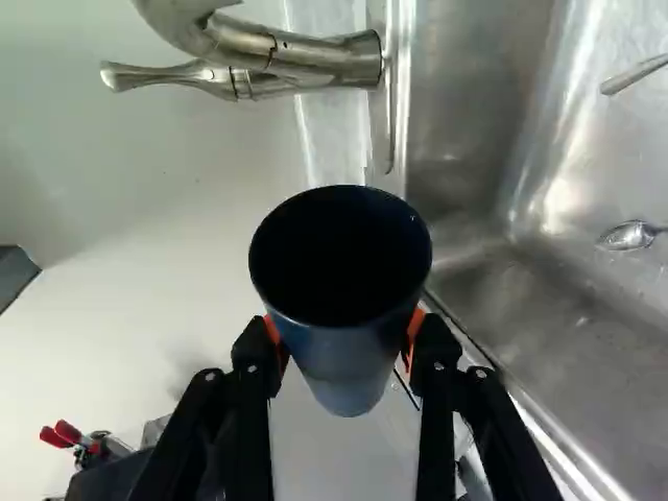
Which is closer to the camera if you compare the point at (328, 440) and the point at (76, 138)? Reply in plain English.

Closer: the point at (76, 138)

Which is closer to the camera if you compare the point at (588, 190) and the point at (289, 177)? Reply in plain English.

Closer: the point at (588, 190)

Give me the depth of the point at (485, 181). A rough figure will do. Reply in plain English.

0.36 m.

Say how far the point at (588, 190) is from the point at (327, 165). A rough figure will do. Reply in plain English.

They're about 0.36 m apart.

